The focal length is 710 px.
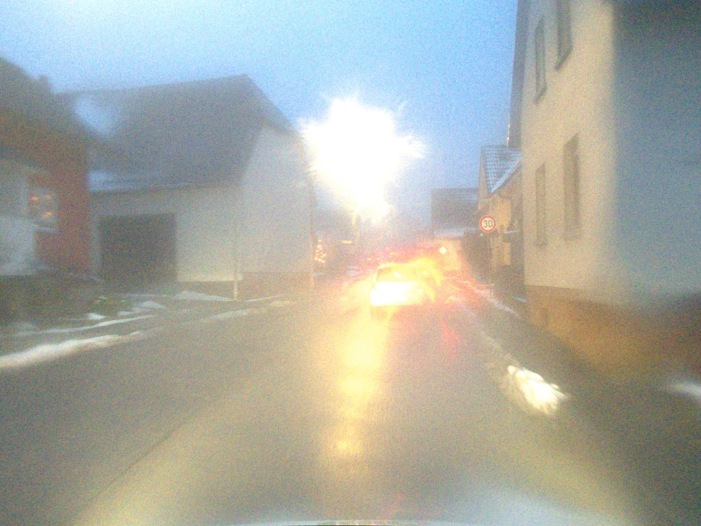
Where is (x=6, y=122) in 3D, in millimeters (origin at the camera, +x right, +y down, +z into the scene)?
(-9011, -3518, 18321)

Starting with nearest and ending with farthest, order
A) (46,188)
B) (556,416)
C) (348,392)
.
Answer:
(556,416) → (348,392) → (46,188)

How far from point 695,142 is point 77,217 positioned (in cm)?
1859

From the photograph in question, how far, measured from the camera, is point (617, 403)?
7264mm

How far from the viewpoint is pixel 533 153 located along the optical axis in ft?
48.4

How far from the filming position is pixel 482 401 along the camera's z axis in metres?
7.71

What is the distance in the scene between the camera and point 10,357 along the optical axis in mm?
10188

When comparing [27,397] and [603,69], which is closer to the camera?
[27,397]

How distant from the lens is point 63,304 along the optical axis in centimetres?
1614

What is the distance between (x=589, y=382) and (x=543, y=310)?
619cm

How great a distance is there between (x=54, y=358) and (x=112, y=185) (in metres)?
19.4

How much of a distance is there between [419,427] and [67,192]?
17.9m

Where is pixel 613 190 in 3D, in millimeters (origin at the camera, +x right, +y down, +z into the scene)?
(3203, -847, 8692)

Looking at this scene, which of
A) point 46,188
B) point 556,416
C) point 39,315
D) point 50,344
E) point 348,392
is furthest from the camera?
point 46,188

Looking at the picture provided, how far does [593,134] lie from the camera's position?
9678 millimetres

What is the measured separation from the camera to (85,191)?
22.5 m

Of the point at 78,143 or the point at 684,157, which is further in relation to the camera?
the point at 78,143

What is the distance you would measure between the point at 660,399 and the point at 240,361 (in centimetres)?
584

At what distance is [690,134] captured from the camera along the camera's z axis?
826 cm

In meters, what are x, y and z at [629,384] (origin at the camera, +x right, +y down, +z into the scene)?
(3.16, 1.31, 8.09)

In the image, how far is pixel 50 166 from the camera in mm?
20432

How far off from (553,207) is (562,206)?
0.82 m

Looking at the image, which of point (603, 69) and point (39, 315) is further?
point (39, 315)
